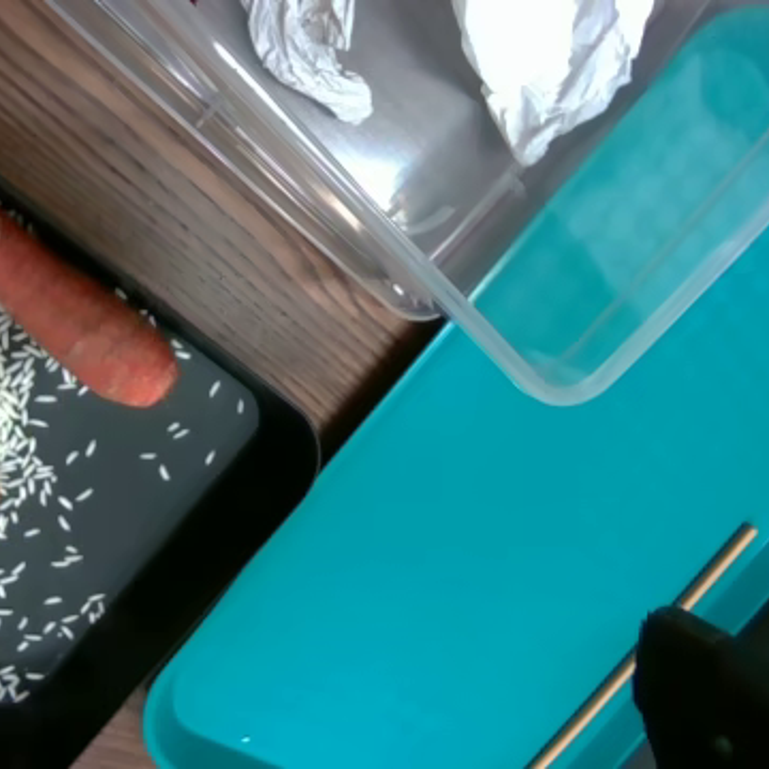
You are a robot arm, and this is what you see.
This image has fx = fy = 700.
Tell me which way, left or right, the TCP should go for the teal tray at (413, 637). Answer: For the teal tray at (413, 637), it's right.
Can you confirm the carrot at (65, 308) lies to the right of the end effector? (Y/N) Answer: N.
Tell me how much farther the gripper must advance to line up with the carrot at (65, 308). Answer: 12.9 centimeters more.
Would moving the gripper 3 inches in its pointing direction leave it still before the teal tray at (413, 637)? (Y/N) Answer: Y.
